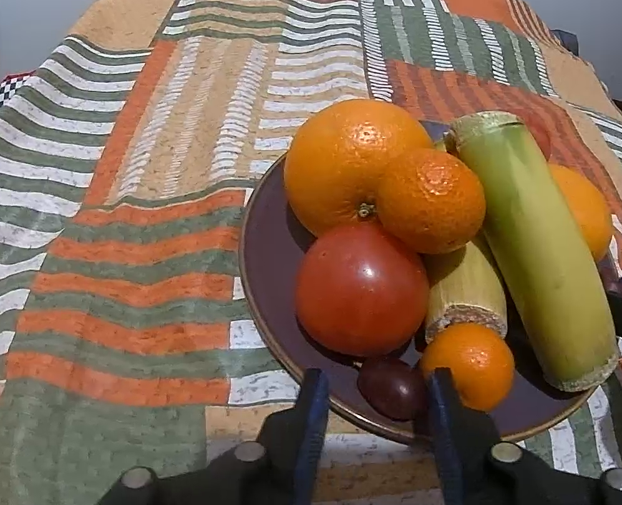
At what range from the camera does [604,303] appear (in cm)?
11.5

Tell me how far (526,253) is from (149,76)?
304 mm

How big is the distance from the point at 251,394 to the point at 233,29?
319mm

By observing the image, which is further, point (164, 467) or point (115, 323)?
point (115, 323)

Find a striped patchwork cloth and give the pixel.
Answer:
(131, 254)

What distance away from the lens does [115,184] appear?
21.8 centimetres

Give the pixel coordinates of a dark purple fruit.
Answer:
[390,388]

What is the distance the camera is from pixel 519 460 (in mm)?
63

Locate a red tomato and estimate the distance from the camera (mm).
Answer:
[362,288], 124 mm

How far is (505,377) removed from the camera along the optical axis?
11.6cm

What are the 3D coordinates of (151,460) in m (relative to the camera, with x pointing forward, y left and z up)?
(0.121, 0.064, -0.075)

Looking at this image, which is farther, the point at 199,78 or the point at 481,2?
the point at 481,2

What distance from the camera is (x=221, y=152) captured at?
216mm

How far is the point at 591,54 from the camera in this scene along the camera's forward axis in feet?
4.205

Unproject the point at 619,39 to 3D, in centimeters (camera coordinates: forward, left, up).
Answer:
(118.3, -140.5, 110.0)

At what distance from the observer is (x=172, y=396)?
14.1 centimetres

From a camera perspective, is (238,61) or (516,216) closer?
(516,216)

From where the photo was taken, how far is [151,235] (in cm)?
19.3

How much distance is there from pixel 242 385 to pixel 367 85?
232 millimetres

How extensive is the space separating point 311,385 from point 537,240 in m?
0.091

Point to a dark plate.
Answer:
[262,254]
